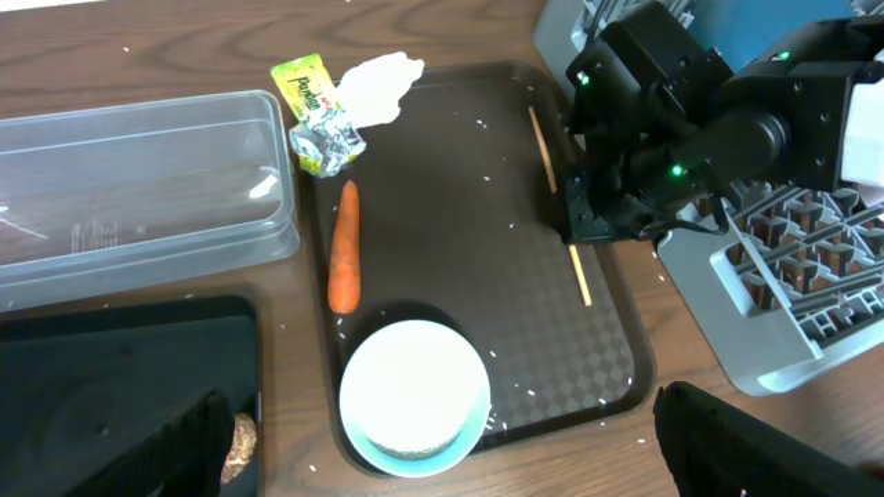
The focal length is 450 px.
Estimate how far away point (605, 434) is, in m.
0.407
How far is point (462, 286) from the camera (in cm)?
44.1
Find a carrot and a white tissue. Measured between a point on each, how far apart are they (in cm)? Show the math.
Carrot: pixel (346, 275), depth: about 40.7 cm
White tissue: pixel (376, 83), depth: about 49.0 cm
Gap across the image: about 20.6 cm
Depth gap = 49.0 - 40.7 = 8.3 cm
Total distance = sqrt(gap across the image^2 + depth gap^2) = sqrt(20.6^2 + 8.3^2) = 22.2 cm
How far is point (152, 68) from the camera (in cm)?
50.0
